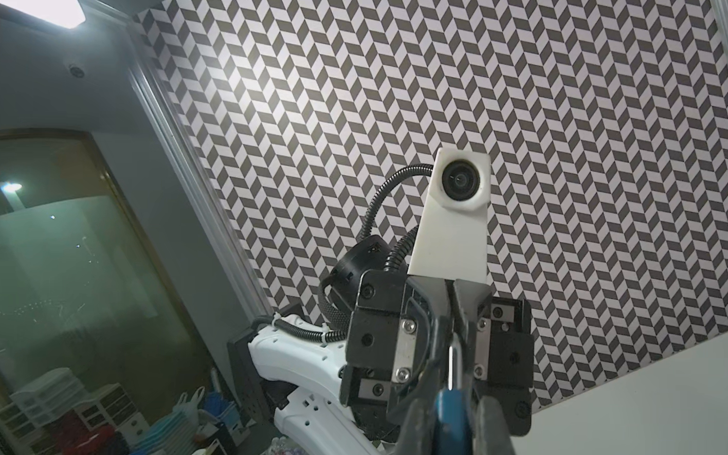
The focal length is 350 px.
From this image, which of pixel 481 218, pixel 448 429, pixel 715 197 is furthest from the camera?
pixel 715 197

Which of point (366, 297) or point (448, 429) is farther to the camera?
point (366, 297)

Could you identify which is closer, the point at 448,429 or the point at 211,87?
the point at 448,429

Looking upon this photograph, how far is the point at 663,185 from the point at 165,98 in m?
0.935

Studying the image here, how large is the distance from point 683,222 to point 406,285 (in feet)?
2.264

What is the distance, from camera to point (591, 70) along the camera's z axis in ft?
1.770

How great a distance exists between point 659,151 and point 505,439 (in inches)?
28.31

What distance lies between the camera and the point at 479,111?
1.964 feet

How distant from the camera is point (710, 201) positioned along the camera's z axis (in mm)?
516

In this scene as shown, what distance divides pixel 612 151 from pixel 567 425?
46.6 cm

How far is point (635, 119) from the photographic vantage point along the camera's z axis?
1.745 ft

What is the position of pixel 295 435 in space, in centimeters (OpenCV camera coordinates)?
(-7.4, 23.1, 44.0)

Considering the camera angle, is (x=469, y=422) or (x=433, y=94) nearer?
(x=469, y=422)

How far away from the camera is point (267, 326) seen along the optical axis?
1.483 feet

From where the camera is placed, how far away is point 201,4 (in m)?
0.685

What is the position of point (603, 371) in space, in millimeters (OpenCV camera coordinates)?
(490, 280, 615)

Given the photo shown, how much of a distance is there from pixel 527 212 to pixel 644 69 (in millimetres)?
320

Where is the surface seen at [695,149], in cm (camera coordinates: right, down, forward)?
(61.3, -14.0, 51.0)

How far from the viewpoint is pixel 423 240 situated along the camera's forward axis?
6.97 inches

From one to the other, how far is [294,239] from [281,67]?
0.299 meters

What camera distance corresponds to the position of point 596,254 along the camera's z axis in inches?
23.10

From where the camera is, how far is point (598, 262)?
588 mm

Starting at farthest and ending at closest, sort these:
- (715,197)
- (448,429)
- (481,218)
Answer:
(715,197) > (481,218) > (448,429)
